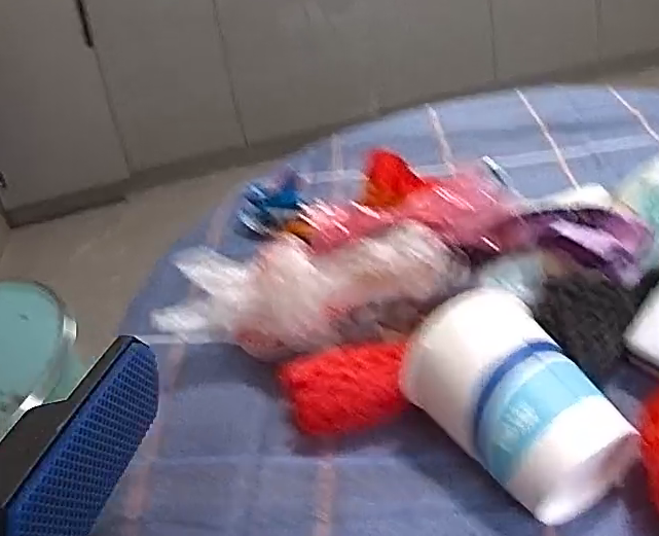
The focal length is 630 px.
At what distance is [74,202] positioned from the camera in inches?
76.18

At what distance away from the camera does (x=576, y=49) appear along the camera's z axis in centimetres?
203.2

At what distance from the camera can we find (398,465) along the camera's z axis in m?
0.280

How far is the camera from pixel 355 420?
11.15 inches

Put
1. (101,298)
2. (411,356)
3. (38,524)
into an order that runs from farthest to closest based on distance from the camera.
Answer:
(101,298), (411,356), (38,524)

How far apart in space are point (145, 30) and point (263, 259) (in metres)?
1.621

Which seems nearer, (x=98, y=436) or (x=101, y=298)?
(x=98, y=436)

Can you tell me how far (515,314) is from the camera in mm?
259

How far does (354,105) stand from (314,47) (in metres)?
0.235

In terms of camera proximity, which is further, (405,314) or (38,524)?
(405,314)

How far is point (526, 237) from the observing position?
1.025 feet

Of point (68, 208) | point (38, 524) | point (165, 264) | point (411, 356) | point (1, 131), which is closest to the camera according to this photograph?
point (38, 524)

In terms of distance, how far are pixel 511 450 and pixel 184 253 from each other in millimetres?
300

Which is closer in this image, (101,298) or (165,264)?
(165,264)

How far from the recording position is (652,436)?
0.742 feet

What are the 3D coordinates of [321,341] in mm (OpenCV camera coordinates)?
(-4, 35, 306)

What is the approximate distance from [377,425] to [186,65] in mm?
1693

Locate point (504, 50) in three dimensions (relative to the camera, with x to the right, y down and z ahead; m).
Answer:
(0.580, -0.718, 1.977)

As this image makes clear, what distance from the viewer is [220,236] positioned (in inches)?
18.37

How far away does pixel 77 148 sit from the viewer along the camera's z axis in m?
1.846

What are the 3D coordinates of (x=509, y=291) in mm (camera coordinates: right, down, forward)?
(89, 13, 309)

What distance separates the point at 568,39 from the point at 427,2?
1.837 feet

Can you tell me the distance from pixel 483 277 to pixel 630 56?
7.191 ft
